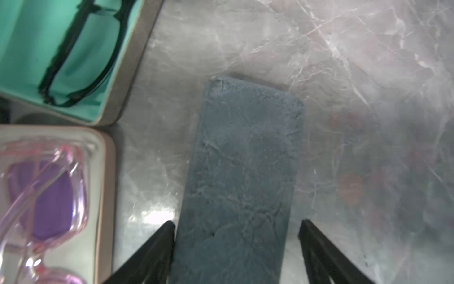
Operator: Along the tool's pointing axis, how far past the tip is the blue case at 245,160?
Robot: Still 17 mm.
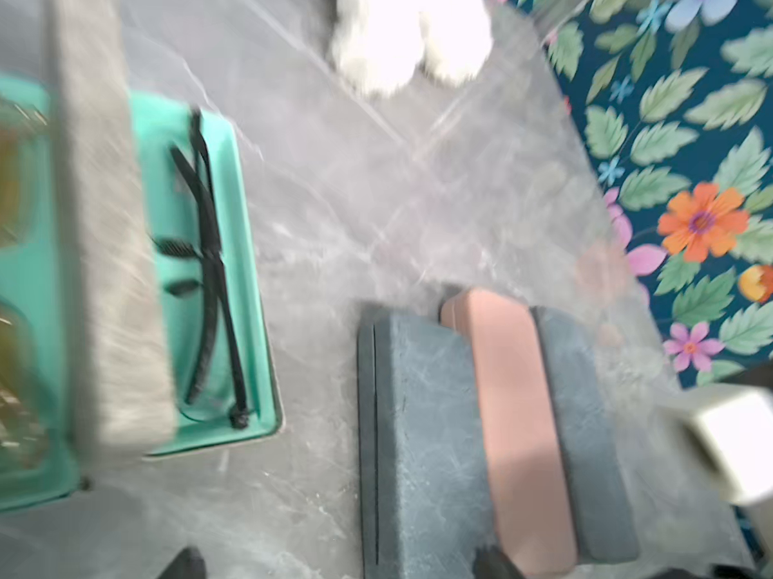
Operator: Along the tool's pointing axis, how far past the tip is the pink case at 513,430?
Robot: Still 145 mm.
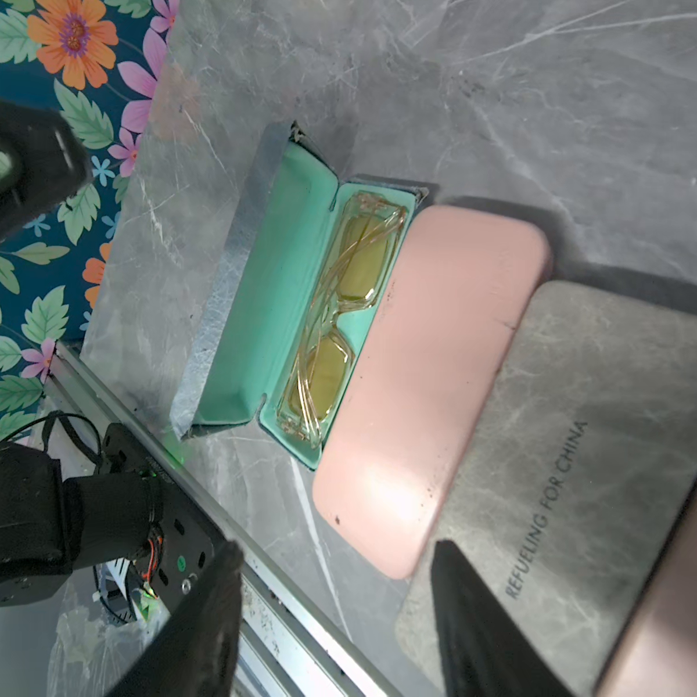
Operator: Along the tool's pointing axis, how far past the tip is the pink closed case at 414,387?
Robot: Still 93 mm.
